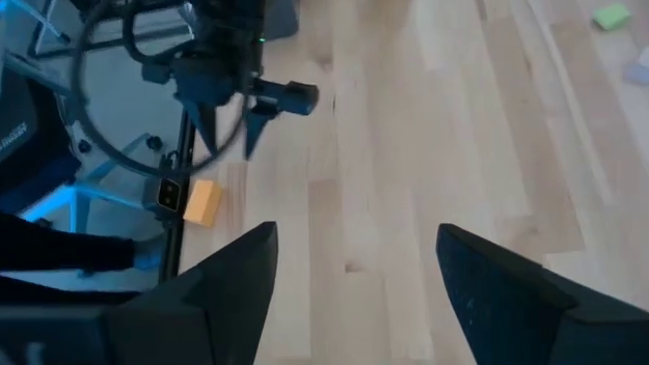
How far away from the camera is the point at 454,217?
0.431m

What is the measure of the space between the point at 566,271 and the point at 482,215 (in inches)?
4.27

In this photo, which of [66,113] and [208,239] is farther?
[66,113]

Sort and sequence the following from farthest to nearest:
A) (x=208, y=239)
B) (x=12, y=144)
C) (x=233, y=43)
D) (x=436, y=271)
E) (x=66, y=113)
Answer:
(x=66, y=113) > (x=12, y=144) > (x=208, y=239) > (x=436, y=271) > (x=233, y=43)

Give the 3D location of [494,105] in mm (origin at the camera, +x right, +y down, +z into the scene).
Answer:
(242, -110, 476)

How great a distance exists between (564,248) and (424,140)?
0.704 feet

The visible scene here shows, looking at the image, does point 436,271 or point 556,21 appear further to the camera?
point 556,21

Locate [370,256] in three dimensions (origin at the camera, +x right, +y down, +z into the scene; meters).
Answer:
(0.059, 0.095, 0.433)

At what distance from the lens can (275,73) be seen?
1.869ft

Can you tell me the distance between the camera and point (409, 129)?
1.594 feet

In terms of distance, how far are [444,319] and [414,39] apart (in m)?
0.419

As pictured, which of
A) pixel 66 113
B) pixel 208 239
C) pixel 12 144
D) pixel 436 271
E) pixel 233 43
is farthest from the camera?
pixel 66 113

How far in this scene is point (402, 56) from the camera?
0.534 metres

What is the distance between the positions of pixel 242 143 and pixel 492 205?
0.371 metres

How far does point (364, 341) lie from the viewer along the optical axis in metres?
0.399

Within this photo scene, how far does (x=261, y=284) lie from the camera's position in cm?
8.8

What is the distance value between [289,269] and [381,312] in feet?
0.425

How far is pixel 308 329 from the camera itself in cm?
41.5

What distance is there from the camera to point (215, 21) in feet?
0.992

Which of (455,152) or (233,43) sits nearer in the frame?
(233,43)

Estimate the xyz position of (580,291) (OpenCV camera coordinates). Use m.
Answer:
(0.049, 0.021, 0.063)

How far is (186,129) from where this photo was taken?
55.8 cm

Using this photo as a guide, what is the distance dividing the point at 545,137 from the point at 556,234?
13.2cm
